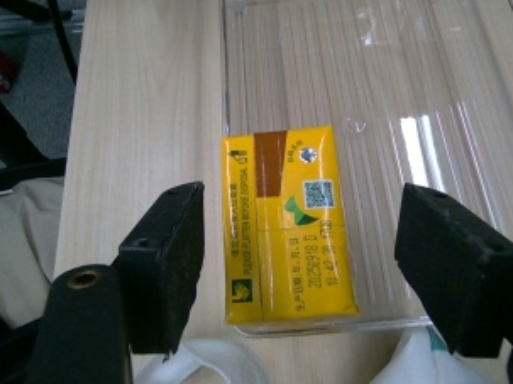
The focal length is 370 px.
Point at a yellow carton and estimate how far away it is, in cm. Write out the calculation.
Location: (285, 224)
Opposite edges: (277, 132), (292, 318)
Size in pixels = √((292 - 277)² + (318 - 132)²) = 187 px
Physical size ≈ 6.1 cm
Depth = focal length · physical size / size in pixels = 370 · 6.1 / 187 = 12.1 cm
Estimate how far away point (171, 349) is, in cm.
7.3
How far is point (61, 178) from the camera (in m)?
0.371
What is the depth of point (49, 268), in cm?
33.2
